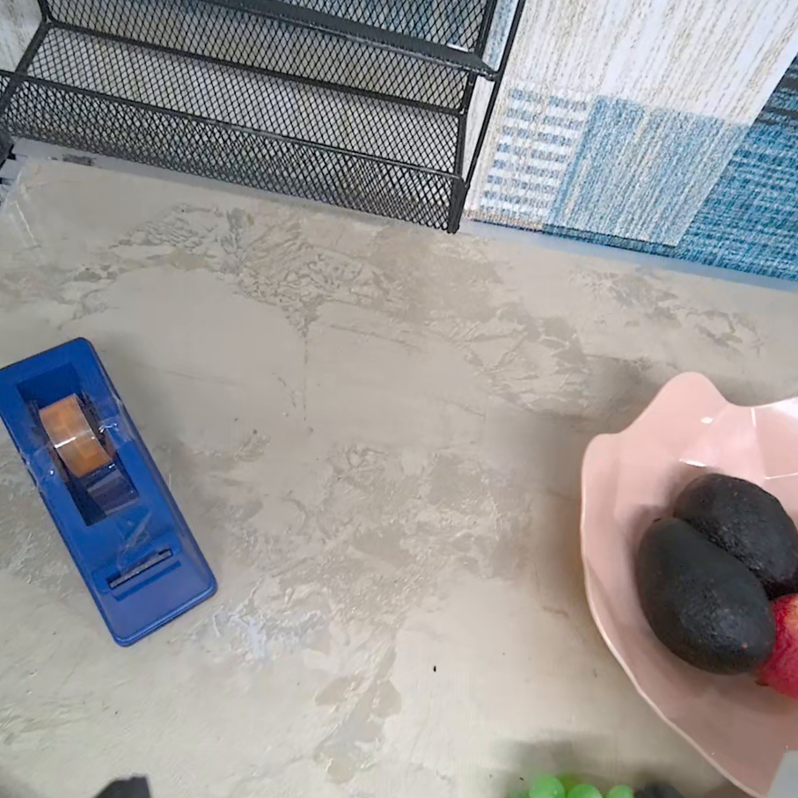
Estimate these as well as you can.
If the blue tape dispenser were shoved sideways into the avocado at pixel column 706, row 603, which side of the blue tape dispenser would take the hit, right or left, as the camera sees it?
Right
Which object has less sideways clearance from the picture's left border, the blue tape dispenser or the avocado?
The blue tape dispenser
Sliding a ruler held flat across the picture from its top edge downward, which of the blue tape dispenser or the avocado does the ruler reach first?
The blue tape dispenser
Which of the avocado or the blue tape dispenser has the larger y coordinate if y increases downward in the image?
The avocado
